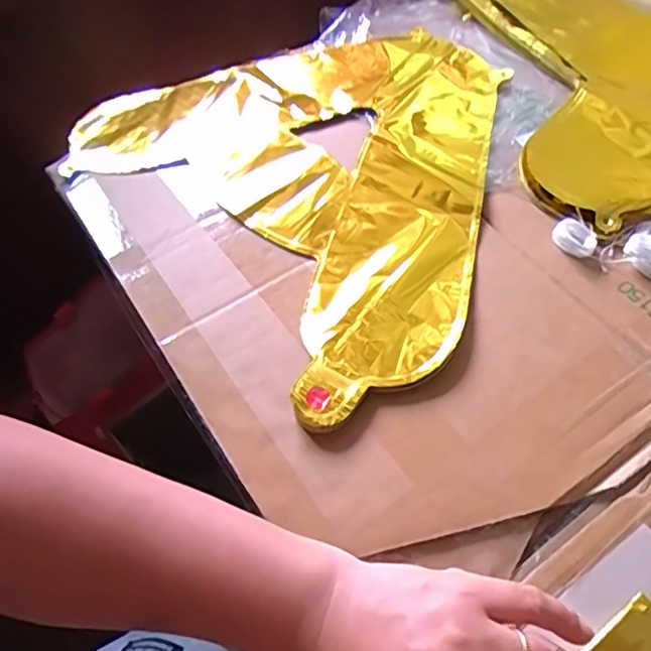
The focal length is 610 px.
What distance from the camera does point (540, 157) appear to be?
490mm

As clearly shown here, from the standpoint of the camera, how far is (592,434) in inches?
14.09

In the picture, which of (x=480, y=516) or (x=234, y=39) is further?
(x=234, y=39)

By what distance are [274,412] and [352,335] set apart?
0.072 metres

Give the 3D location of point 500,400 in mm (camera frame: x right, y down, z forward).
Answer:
(107, 46, 371)

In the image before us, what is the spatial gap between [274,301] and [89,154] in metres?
0.258

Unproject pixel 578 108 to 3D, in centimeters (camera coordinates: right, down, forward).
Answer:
(21.8, -18.7, 52.2)

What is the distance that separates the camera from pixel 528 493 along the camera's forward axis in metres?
0.339

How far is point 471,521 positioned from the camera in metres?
0.332

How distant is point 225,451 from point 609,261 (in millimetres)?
296

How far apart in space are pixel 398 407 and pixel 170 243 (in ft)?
0.735

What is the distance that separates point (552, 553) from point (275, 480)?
15.7cm

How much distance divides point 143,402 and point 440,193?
22.76 inches

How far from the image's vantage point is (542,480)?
34.4 centimetres

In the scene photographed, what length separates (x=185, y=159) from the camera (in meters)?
0.533

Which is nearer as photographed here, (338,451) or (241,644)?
(241,644)

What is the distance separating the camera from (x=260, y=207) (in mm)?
481

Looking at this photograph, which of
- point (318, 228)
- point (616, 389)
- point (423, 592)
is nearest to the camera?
point (423, 592)

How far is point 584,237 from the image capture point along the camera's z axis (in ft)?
1.422

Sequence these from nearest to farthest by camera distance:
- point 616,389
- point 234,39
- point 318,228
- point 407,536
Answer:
point 407,536, point 616,389, point 318,228, point 234,39

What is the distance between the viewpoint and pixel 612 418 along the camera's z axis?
363mm

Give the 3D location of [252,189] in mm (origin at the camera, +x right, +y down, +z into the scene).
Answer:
(-59, -110, 492)
